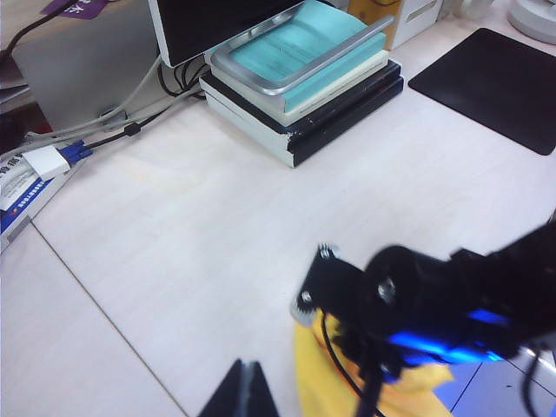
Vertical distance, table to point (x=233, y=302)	0.0 centimeters
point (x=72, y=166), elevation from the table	1.7 centimeters
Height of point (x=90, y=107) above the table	4.7 centimeters
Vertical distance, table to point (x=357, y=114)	1.9 centimeters
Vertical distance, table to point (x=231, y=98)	4.8 centimeters
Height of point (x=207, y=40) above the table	19.2 centimeters
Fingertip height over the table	34.1 centimeters
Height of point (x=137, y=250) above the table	0.0 centimeters
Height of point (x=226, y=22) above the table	20.2 centimeters
